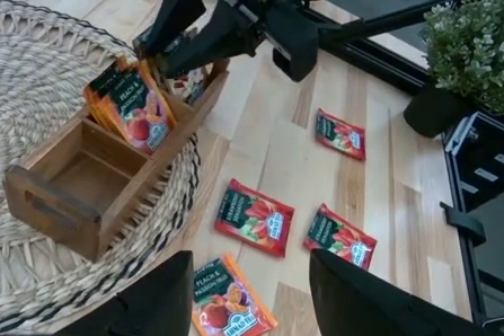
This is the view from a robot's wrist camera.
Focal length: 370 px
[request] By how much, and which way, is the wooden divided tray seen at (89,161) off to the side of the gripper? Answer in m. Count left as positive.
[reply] +0.127
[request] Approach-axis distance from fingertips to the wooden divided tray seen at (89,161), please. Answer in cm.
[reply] 22.1
